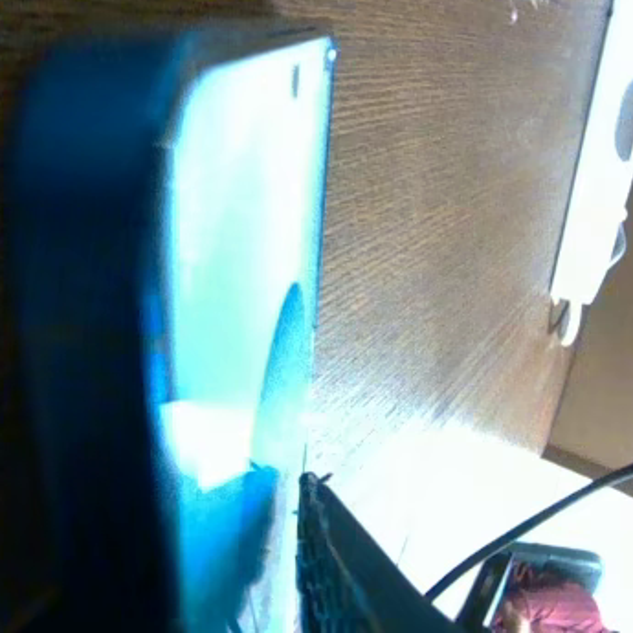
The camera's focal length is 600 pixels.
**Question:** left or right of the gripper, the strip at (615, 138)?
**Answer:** Right

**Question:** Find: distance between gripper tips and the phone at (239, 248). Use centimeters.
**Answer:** 4.7 cm

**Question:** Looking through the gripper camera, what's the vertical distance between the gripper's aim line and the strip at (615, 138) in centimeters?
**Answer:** 1.0 cm up

